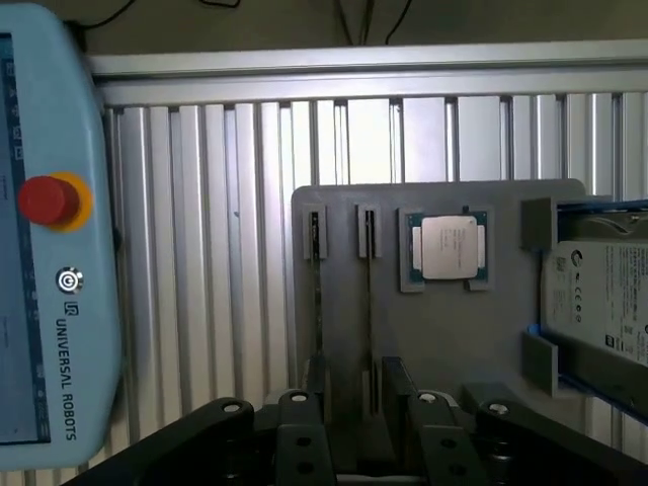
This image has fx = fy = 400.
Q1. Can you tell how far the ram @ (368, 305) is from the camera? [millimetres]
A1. 280 mm.

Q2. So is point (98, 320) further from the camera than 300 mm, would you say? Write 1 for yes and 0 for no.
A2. 0

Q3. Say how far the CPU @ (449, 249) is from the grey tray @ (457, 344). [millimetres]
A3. 70 mm.

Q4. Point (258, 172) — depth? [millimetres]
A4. 291 mm.

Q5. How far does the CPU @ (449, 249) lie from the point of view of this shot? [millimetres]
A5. 266 mm.

